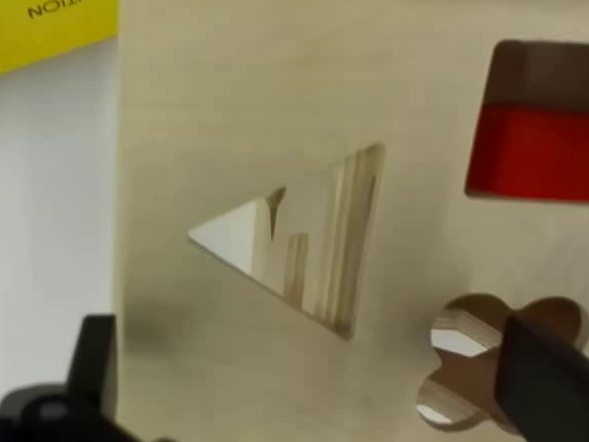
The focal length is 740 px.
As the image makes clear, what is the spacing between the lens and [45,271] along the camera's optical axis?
0.305m

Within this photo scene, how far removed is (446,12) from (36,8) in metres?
0.135

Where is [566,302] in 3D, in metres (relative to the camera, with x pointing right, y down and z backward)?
(0.063, 0.019, -0.188)

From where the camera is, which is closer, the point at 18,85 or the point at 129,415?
the point at 129,415

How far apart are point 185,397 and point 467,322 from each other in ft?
0.241

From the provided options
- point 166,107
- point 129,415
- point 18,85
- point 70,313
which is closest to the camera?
point 166,107

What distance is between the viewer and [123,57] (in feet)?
0.496

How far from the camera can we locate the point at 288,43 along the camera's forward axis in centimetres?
15.6

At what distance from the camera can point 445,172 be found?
0.171 metres

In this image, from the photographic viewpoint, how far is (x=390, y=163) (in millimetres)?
168

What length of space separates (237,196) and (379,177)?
0.032 m

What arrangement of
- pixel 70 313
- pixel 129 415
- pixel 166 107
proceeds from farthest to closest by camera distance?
pixel 70 313 → pixel 129 415 → pixel 166 107

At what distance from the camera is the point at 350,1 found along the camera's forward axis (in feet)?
0.510

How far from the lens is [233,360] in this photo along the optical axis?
17.7 cm

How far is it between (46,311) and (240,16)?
202 millimetres

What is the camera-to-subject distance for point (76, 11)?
0.233 m

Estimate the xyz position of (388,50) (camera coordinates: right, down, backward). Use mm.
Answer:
(18, -35, -160)

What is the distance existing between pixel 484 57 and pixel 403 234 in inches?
1.59

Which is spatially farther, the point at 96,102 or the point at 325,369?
the point at 96,102

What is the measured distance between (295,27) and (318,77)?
11 millimetres

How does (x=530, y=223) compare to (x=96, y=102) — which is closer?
(x=530, y=223)

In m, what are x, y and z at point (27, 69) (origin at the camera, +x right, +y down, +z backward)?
(-0.103, -0.059, -0.280)

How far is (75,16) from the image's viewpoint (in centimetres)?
23.3
